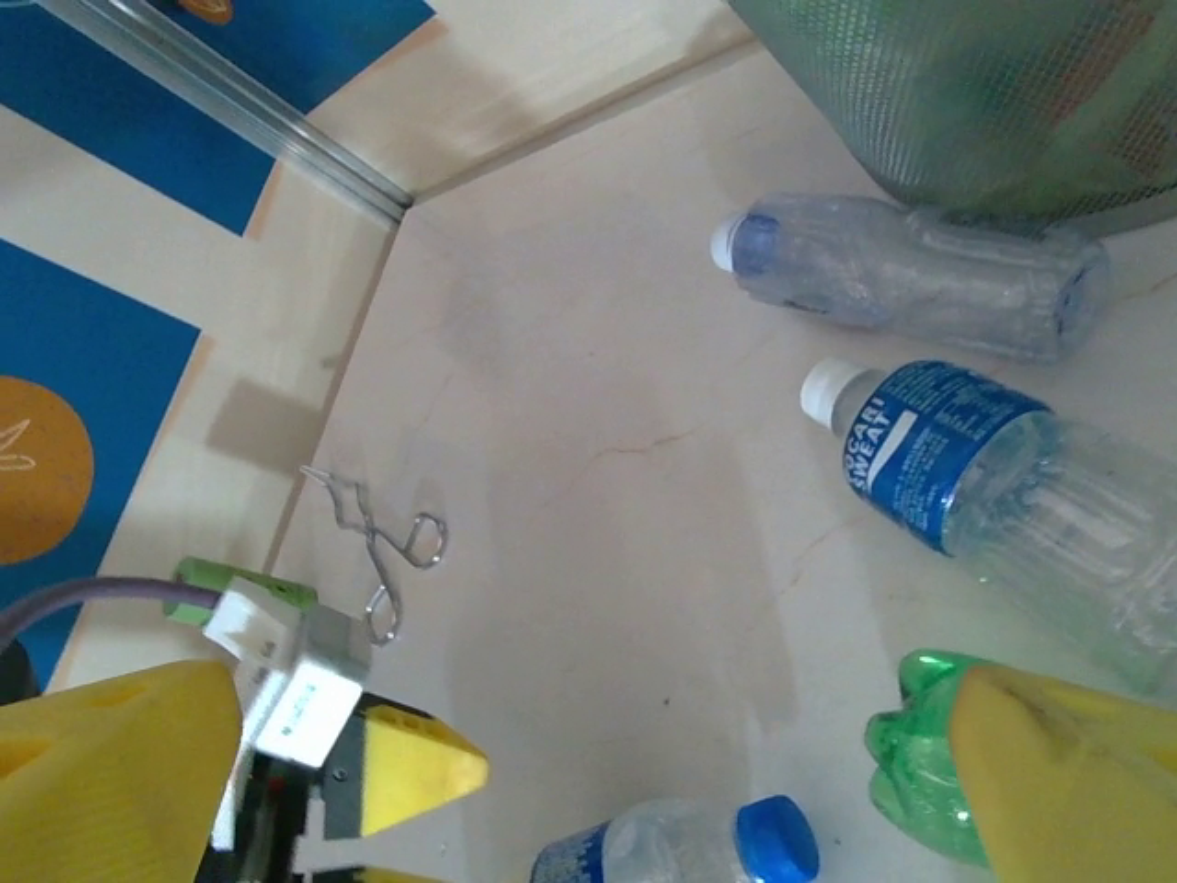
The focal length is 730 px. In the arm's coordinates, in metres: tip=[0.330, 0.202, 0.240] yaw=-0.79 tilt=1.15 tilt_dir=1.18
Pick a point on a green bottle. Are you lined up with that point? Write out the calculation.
Green bottle: at (914, 764)
Spot straight below the gripper: (1032, 803)
Gap right in the picture ~ -0.017 m
Gap up in the picture ~ 0.008 m
Picture right, in the arm's axes = (cos(yaw), sin(yaw)) = (cos(-0.79), sin(-0.79)) = (0.704, -0.710)
Picture up, in the arm's axes = (-sin(yaw), cos(yaw)) = (0.710, 0.704)
Move = gap right * picture right + gap up * picture up = -0.017 * (0.704, -0.710) + 0.008 * (0.710, 0.704) = (-0.006, 0.018) m
New position = tip + move = (0.330, 0.202) + (-0.006, 0.018) = (0.324, 0.220) m
Distance to move = sqrt((-0.006)**2 + 0.018**2) = 0.019 m
Lined up (within 0.02 m)? 0.019 < 0.02, so yes
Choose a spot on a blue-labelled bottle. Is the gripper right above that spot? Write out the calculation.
Blue-labelled bottle: at (957, 460)
Spot straight below the gripper: (1032, 803)
Gap right in the picture ~ 0.019 m (measured in the arm's xy plane; from this camera angle, the point appears left of the landing spot)
Gap up in the picture ~ 0.097 m
Picture right, in the arm's axes = (cos(yaw), sin(yaw)) = (cos(-0.79), sin(-0.79)) = (0.704, -0.710)
Picture up, in the arm's axes = (-sin(yaw), cos(yaw)) = (0.710, 0.704)
Move = gap right * picture right + gap up * picture up = 0.019 * (0.704, -0.710) + 0.097 * (0.710, 0.704) = (0.082, 0.055) m
New position = tip + move = (0.330, 0.202) + (0.082, 0.055) = (0.412, 0.257) m
Distance to move = sqrt(0.082**2 + 0.055**2) = 0.099 m
Lined up (within 0.02 m)? 0.099 >= 0.02, so no
